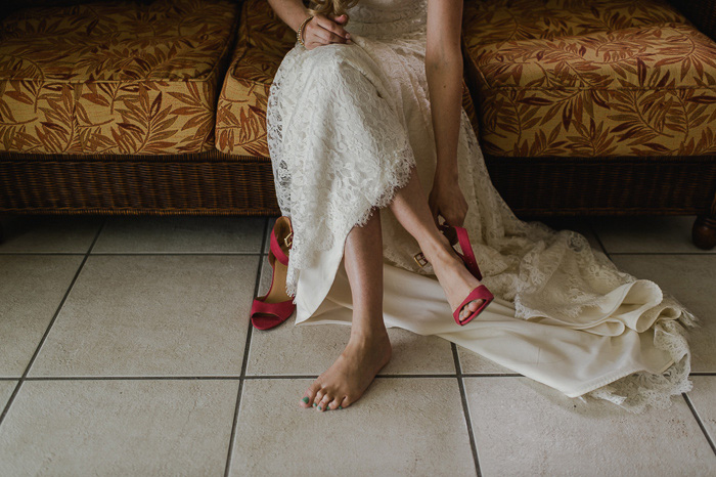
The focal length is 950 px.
Range to the pink high heel shoe at 277,293?
(A) 1 foot
(B) 5 feet
(C) 3 feet
Answer:
(B)
